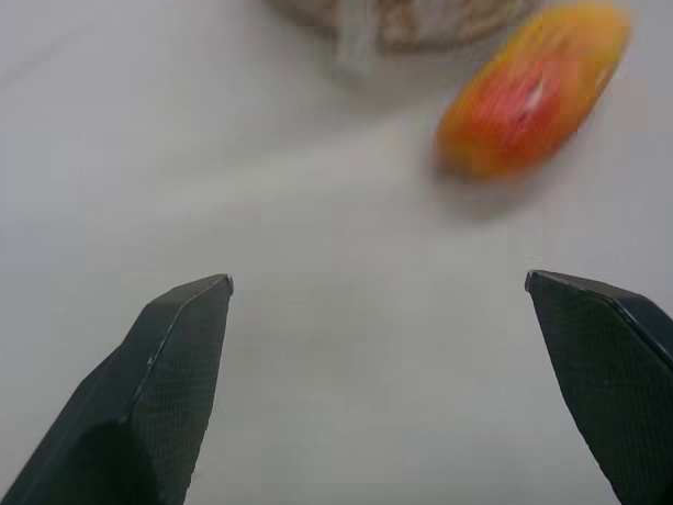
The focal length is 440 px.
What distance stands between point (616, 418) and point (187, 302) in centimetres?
7.5

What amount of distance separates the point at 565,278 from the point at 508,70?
129 mm

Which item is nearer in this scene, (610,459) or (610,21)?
(610,459)

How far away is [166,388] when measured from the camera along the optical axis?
6.5 centimetres

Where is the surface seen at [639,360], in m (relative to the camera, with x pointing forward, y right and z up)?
(0.064, 0.045, -0.016)

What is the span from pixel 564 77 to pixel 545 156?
0.108 feet

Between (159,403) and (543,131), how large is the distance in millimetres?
176

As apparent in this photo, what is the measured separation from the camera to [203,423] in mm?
80

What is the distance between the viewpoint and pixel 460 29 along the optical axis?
9.07 inches

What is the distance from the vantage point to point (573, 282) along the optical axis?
0.281 feet

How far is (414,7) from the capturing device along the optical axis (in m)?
0.220

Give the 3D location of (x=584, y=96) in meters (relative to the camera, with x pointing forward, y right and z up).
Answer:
(0.185, 0.106, 0.067)

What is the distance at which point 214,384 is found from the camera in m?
0.088

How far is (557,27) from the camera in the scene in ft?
0.626

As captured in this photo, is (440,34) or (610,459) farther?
(440,34)

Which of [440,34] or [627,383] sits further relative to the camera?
[440,34]

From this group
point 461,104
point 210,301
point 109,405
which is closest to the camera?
point 109,405

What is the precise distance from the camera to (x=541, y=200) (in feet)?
0.672

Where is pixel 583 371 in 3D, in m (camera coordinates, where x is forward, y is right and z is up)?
(0.080, 0.046, -0.022)

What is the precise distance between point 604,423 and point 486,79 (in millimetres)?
157

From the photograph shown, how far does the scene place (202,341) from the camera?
0.267ft

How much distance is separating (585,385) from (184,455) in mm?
72

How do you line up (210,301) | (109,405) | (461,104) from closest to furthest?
(109,405) < (210,301) < (461,104)
